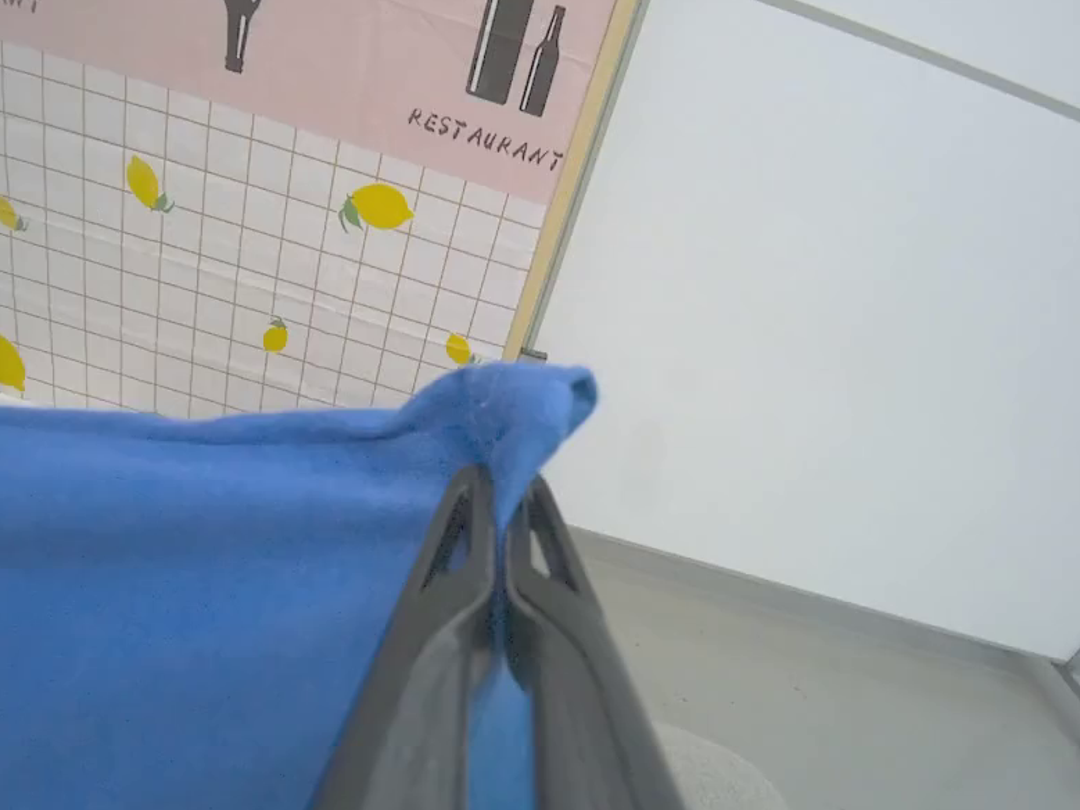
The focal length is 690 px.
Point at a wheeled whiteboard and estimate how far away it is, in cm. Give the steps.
Pixel: (964, 343)
Edge pixels: (857, 604), (1028, 106)
Size in pixels = sqrt((1028 - 857)^2 + (604 - 106)^2) = 527 px
True size ≈ 81.9 cm
Depth = focal length * true size / size in pixels = 690 * 81.9 / 527 = 107.2 cm
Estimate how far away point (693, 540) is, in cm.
119.4
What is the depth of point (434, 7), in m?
0.704
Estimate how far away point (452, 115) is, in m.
0.752
